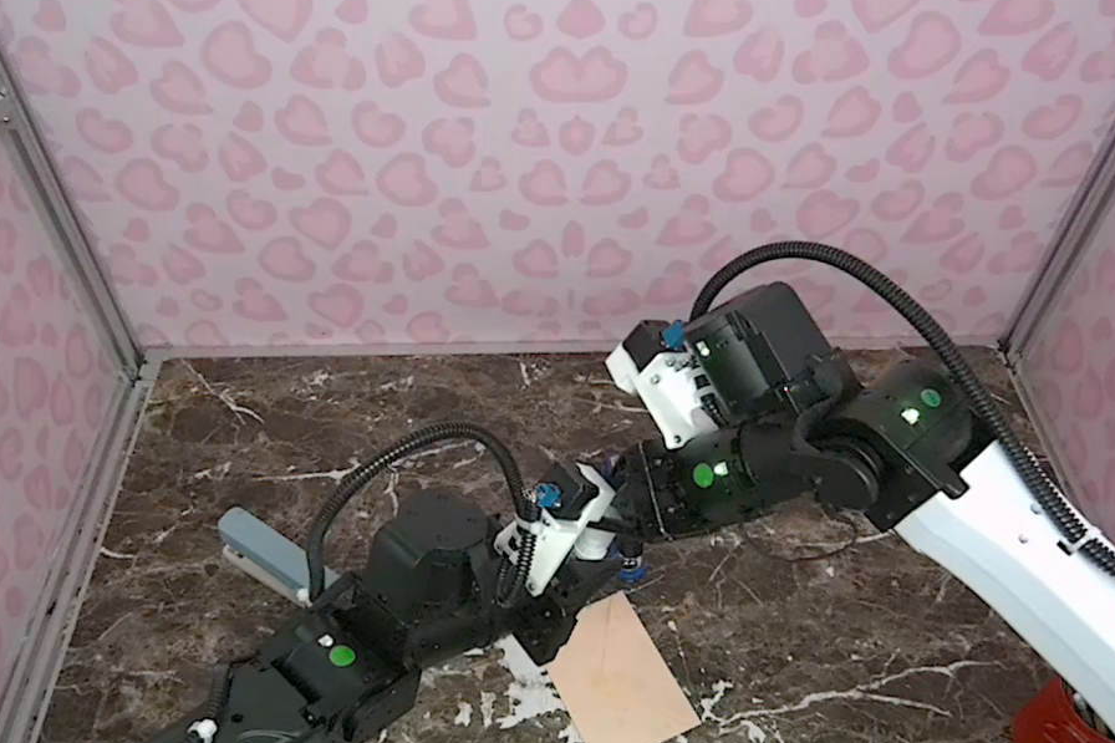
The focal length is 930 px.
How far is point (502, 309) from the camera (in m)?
1.22
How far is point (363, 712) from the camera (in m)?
0.55
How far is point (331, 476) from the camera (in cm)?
110.6
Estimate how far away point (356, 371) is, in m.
1.21
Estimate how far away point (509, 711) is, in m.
0.92
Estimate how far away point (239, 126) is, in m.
1.02
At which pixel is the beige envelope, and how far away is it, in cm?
(624, 700), 93.1 cm
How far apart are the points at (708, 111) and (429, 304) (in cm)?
42.5
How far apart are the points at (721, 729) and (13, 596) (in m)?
0.77
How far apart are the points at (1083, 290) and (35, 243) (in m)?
1.25
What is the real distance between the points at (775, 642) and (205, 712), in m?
0.63
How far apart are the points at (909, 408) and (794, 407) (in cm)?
6.0
